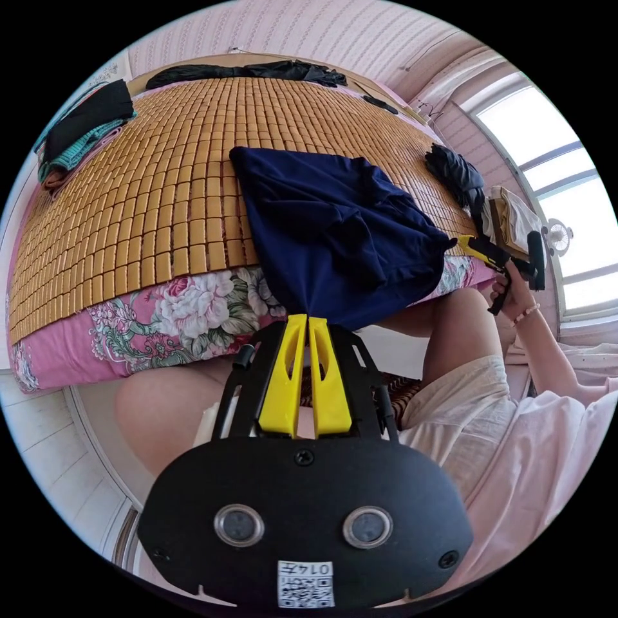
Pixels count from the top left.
1. Estimate depth: pixel (275, 295).
approx. 0.230 meters
2. Less than 0.14 meters between the lens and pixel (403, 285)? (Y/N)
N
3. Is pixel (280, 304) farther from the camera than pixel (401, 218)? (Y/N)
N
